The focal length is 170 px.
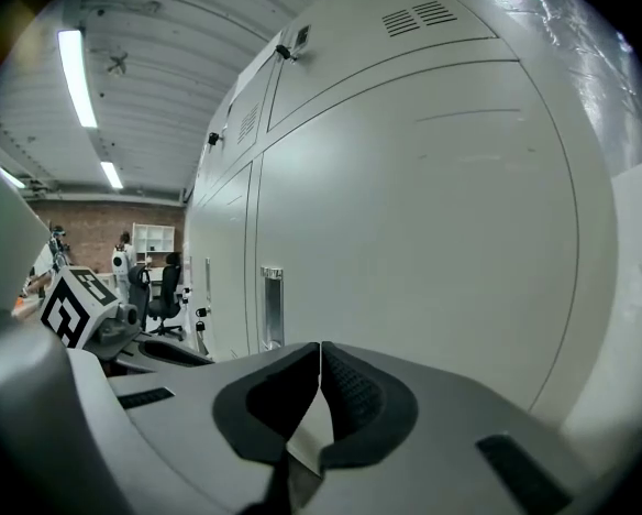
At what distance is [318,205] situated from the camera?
0.445 ft

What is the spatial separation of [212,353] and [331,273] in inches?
20.30

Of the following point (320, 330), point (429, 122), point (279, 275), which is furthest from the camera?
point (279, 275)

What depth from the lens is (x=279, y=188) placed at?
17.2 centimetres

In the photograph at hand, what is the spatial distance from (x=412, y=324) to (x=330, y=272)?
0.068 metres

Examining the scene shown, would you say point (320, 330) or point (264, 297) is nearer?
point (320, 330)

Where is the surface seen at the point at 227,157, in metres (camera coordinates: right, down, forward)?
(-0.210, -0.224, 0.312)

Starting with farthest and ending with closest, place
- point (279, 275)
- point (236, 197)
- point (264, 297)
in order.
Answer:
point (236, 197)
point (264, 297)
point (279, 275)

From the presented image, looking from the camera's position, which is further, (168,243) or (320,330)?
(168,243)

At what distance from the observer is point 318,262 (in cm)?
13.6

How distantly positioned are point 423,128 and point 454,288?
0.099 metres

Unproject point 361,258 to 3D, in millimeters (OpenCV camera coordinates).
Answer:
(27, 0, 111)

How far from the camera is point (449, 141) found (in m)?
0.071

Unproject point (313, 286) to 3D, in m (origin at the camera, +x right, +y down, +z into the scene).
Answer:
(-0.006, 0.025, 0.139)

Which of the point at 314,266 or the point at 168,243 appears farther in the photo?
the point at 168,243

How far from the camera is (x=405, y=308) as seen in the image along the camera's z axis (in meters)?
0.092

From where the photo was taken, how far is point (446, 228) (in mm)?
77

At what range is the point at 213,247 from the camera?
1.098ft

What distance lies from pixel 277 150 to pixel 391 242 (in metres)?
0.174

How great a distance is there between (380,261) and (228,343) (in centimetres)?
34.7

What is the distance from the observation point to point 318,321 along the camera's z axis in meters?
0.136

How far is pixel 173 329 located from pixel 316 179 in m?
3.238

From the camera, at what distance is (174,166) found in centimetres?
253.7
